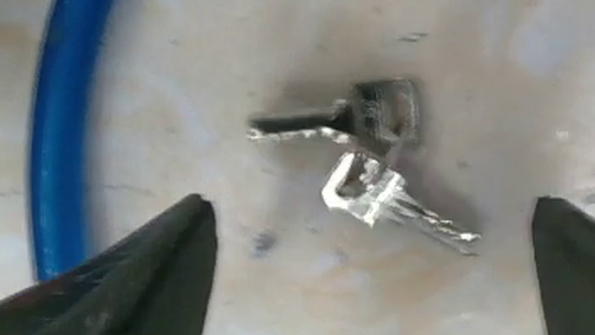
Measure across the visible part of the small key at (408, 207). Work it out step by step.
Real size ≈ 4.1 cm
Edge pixels: (331, 173), (479, 238)
Size in pixels = √((479 - 331)² + (238 - 173)²) = 162 px
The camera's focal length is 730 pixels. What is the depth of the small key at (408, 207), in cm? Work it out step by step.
Depth = focal length · real size / size in pixels = 730 · 4.1 / 162 = 18.5 cm
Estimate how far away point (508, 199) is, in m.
0.182
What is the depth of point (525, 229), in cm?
18.3
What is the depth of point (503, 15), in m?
0.173
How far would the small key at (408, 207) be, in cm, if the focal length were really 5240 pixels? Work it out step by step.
Depth = focal length · real size / size in pixels = 5240 · 4.1 / 162 = 132.6 cm
